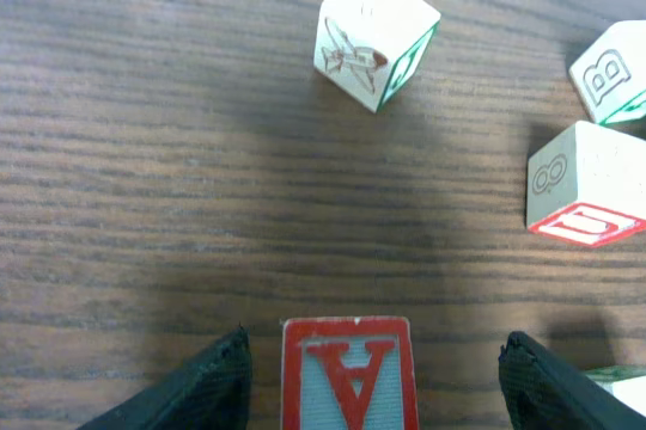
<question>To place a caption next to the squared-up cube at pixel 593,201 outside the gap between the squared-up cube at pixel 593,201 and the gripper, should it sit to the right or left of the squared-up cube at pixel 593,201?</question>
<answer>right</answer>
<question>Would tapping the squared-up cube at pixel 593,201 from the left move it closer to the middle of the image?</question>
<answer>no</answer>
